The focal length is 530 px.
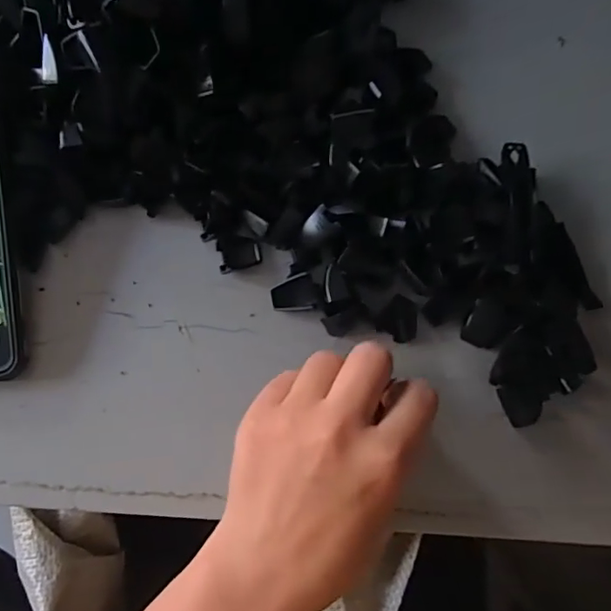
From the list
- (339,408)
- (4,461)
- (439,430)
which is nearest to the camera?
(339,408)

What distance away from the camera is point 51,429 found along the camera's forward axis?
252mm

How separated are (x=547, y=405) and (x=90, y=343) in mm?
246

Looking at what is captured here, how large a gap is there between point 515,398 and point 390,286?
0.088 m

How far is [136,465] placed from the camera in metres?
0.258

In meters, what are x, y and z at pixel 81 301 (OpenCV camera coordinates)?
(-0.118, -0.002, 0.266)

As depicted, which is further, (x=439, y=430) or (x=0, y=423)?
(x=439, y=430)

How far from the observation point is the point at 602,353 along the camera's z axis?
31.1 cm

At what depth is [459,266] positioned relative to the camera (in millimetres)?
298

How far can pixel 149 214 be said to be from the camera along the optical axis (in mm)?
278

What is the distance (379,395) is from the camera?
0.746 ft

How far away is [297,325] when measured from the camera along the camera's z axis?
0.931ft

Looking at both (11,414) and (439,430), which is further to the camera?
(439,430)

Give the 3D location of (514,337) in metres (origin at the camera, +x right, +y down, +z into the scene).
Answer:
(0.108, 0.018, 0.301)

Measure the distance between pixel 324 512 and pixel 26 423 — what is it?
155mm

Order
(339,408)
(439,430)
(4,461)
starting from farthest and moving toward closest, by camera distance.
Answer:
(439,430), (4,461), (339,408)

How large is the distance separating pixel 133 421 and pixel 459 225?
202mm

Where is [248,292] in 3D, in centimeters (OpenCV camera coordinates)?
(-3.2, -0.6, 28.3)

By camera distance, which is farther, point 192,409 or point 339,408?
point 192,409

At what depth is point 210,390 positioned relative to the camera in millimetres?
273

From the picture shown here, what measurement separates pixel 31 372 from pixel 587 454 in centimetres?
29.0

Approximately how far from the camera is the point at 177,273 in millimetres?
278

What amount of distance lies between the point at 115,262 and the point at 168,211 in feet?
0.128
